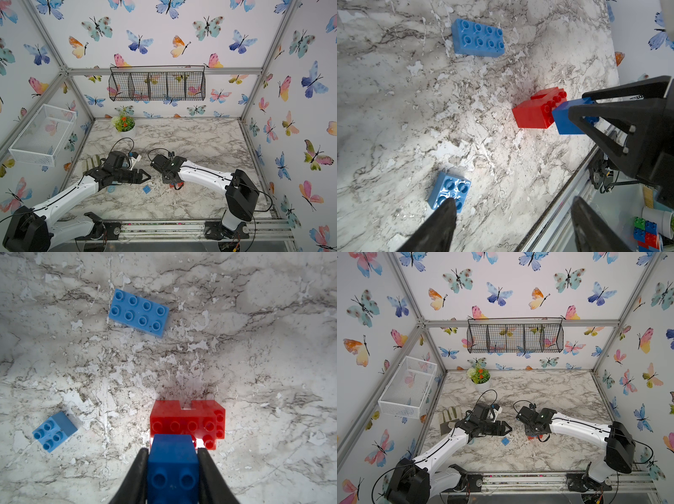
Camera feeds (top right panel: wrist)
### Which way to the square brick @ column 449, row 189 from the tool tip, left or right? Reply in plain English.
Left for the square brick @ column 449, row 189.

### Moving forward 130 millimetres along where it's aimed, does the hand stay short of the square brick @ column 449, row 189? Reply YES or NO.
NO

